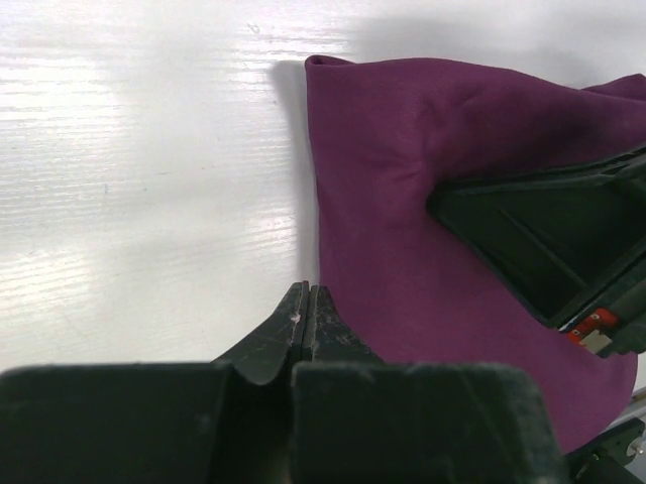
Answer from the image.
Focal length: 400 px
| distance camera to the spot at column 105, row 268 (millimeters) | 194 |
| point-to-point distance the spot at column 485, row 168–the spot at column 105, row 268 (millimeters) | 201 |
| nearer to lens (the spot at column 413, row 194 / the spot at column 321, row 265) | spot at column 413, row 194 |
| the spot at column 485, row 168 z distance from camera (millimeters) | 209 |
| the spot at column 181, row 279 vs the spot at column 103, row 36 nearer | spot at column 103, row 36 |
| est. distance the spot at column 321, row 265 to the spot at column 181, row 279 (millimeters) | 79 |
| the spot at column 276, row 166 z distance from camera (millimeters) | 210 |
| point-to-point distance the spot at column 413, row 194–the spot at column 276, row 166 (millimeters) | 73 |
